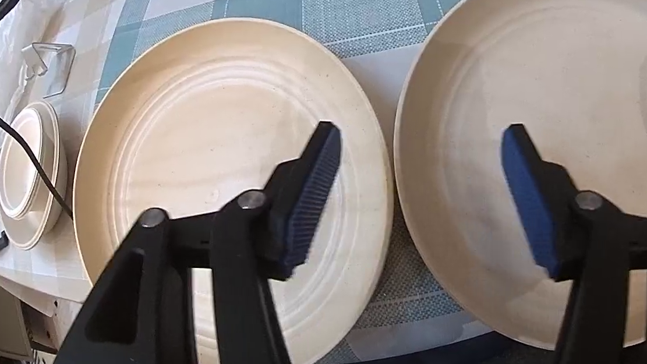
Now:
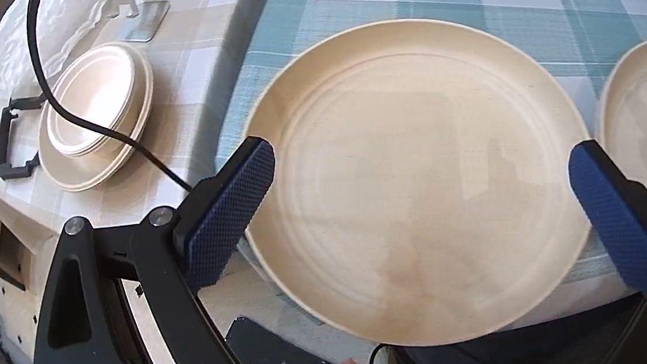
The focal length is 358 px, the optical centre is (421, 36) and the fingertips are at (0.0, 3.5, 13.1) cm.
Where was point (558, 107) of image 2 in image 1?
[344, 95]
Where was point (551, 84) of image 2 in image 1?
[336, 67]
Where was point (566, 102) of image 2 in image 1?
[352, 87]
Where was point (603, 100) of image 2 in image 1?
[413, 71]
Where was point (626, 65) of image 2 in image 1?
[461, 18]
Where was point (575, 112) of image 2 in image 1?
[363, 97]
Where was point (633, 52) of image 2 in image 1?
[469, 0]
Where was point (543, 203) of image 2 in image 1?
[331, 222]
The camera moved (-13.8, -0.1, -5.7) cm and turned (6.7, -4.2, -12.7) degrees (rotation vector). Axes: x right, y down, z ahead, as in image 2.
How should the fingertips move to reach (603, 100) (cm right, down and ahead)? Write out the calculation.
Match in image 1: (413, 71)
Lens distortion: too large to triangulate
Depth by eye ≈ 23.6 cm
Right of the camera ≈ 13.4 cm
Down from the camera ≈ 4.7 cm
From the fingertips = (right, down, depth) - fingertips = (13.4, 4.7, 23.6) - (0.0, 3.5, 13.1) = (13.4, 1.2, 10.5) cm
Would closing now pinch that exact spot? no
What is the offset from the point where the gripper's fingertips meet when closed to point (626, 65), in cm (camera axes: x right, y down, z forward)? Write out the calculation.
Match in image 1: (461, 18)
Lens distortion: too large to triangulate
Depth by eye ≈ 26.3 cm
Right of the camera ≈ 17.2 cm
Down from the camera ≈ 2.4 cm
From the fingertips = (right, down, depth) - fingertips = (17.2, 2.4, 26.3) - (0.0, 3.5, 13.1) = (17.2, -1.1, 13.2) cm
Would closing now pinch that exact spot? no
